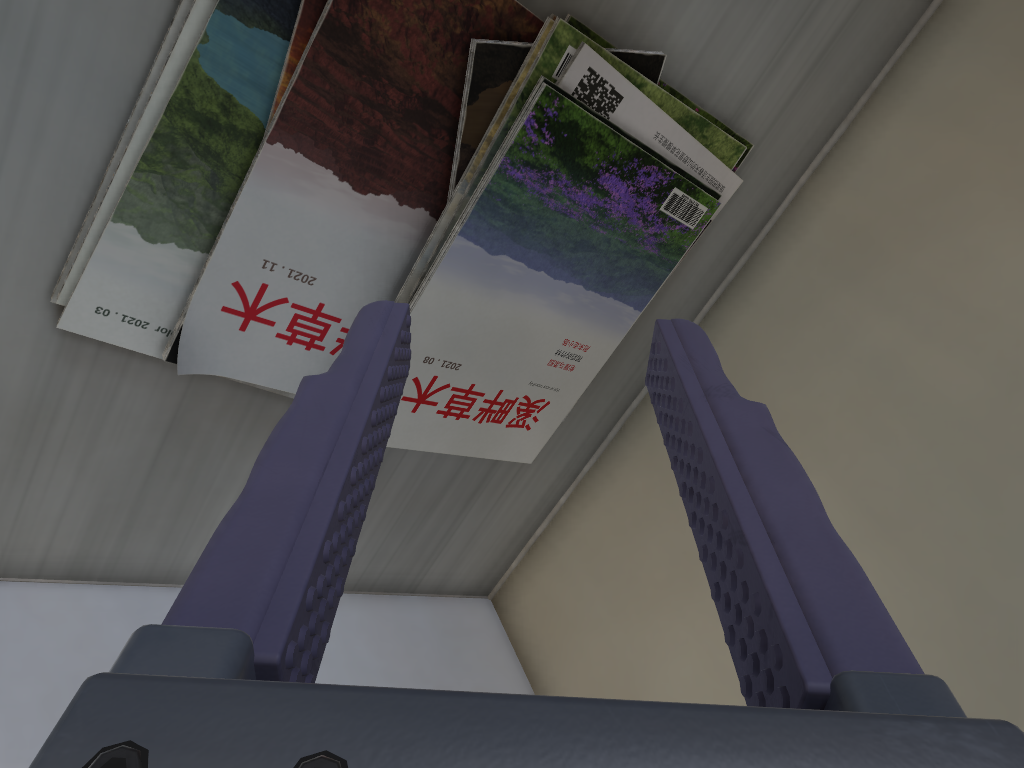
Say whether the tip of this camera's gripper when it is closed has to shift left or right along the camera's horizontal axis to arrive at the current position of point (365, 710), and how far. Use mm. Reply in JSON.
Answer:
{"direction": "left", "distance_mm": 16}

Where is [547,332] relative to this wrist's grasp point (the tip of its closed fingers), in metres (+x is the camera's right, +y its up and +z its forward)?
(0.023, 0.030, 0.378)

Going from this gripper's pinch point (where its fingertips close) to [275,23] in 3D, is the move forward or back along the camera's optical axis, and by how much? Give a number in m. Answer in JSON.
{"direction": "forward", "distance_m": 0.207}

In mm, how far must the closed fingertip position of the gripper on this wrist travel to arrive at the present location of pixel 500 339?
358

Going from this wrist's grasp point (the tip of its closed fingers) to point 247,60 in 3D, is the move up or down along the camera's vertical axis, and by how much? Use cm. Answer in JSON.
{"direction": "up", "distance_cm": 16.2}

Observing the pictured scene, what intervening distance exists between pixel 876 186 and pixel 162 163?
1.688 feet

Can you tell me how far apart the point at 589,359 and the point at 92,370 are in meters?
0.362

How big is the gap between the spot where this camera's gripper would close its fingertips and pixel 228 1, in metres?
0.304

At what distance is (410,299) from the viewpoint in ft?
1.555

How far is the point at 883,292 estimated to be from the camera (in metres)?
0.546

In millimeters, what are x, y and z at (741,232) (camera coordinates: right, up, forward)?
(202, 134, 630)

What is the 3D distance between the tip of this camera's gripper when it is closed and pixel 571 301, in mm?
375

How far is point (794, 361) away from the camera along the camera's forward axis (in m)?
0.590

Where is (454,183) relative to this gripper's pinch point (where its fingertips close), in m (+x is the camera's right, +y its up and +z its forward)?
(-0.040, 0.114, 0.273)

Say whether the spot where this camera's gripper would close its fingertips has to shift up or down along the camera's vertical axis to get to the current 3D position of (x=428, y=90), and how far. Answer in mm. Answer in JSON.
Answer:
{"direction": "up", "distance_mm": 162}

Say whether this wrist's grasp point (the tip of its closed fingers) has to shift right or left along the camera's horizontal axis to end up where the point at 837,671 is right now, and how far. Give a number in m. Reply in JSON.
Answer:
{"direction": "right", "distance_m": 0.031}

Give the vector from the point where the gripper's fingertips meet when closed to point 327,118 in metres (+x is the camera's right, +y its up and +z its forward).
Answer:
(-0.109, 0.141, 0.236)

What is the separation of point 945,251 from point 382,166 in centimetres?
40.3

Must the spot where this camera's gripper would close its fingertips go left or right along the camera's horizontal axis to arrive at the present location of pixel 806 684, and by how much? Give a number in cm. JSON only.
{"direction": "right", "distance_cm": 2.8}

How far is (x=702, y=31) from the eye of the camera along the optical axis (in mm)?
496
